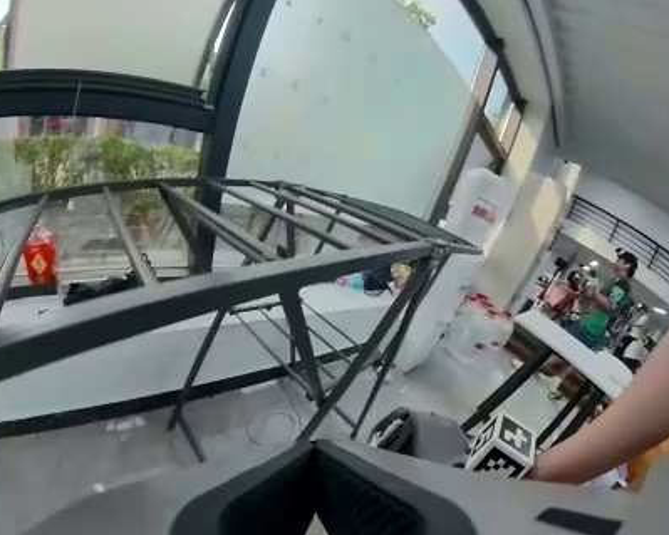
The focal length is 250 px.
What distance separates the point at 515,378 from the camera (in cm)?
102.4

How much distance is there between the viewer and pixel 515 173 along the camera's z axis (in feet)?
7.600

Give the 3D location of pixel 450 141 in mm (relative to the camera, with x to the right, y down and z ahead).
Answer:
(861, -961, 1809)

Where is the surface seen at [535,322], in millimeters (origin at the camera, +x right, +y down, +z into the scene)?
(929, 212, 997)

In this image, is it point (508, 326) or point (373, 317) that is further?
point (508, 326)

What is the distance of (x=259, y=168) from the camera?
1.052m

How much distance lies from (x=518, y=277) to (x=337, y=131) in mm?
2169

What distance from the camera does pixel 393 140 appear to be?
1.456 meters

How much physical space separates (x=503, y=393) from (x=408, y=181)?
1393mm

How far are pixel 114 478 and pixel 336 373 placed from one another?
1.163m

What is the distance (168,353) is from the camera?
28.30 inches

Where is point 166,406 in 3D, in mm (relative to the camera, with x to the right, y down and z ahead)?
(-669, 532, 778)

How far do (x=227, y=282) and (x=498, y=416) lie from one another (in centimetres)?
38.6

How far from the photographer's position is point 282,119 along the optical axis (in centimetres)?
102.0

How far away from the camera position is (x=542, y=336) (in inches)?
32.76

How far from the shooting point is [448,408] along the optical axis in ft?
4.520

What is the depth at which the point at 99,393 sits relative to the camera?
57.3 centimetres

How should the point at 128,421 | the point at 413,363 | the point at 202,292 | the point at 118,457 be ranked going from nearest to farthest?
the point at 202,292 → the point at 118,457 → the point at 128,421 → the point at 413,363

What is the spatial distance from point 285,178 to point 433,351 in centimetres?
174.8

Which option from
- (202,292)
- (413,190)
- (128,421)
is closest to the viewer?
(202,292)

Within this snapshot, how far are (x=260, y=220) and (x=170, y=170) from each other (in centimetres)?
47.5

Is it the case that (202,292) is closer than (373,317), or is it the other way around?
(202,292)

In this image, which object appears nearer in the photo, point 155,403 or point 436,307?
point 155,403
